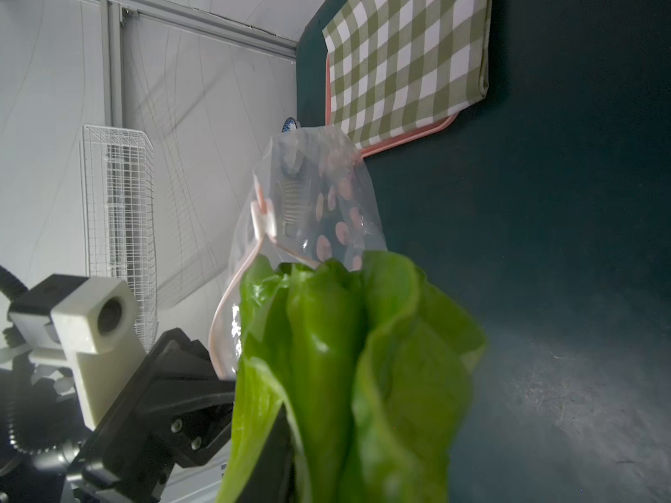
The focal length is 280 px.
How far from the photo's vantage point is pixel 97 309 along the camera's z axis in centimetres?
14.2

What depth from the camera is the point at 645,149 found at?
7.83 inches

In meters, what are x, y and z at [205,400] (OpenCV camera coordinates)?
(-0.079, 0.084, 0.169)

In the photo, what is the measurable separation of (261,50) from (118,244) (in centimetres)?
54.5

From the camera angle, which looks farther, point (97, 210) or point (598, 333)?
point (97, 210)

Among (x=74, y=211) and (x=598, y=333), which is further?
(x=74, y=211)

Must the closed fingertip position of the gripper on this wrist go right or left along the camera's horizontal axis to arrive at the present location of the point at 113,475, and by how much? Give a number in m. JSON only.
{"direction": "left", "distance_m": 0.116}

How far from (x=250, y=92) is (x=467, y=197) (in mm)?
605

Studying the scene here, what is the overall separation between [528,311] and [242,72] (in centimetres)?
73.5

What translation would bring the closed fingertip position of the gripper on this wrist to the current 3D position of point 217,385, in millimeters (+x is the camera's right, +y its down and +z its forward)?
(-70, 30, 79)

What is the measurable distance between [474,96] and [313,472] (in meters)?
0.32

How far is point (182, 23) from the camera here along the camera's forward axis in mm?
593

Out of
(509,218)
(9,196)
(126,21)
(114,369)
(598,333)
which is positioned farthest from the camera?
(126,21)

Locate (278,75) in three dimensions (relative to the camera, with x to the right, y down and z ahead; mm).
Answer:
(-149, -424, 713)

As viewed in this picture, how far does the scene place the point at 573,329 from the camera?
0.769 feet

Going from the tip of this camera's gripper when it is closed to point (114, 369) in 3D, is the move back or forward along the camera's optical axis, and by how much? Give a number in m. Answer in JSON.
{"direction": "forward", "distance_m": 0.068}

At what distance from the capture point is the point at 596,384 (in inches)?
8.81

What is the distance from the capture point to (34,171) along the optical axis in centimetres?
50.8

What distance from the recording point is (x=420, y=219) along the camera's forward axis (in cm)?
36.8

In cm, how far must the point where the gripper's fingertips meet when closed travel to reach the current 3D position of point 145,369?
14.1

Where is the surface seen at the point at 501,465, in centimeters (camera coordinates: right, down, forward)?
(15.9, 19.2, 28.7)

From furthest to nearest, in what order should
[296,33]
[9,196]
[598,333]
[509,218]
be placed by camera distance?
[296,33] > [9,196] > [509,218] > [598,333]

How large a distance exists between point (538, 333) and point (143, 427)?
30.5 cm

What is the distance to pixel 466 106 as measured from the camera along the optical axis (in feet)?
0.97

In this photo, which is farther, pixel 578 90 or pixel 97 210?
pixel 97 210

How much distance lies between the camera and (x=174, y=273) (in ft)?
2.15

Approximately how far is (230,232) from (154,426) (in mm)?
582
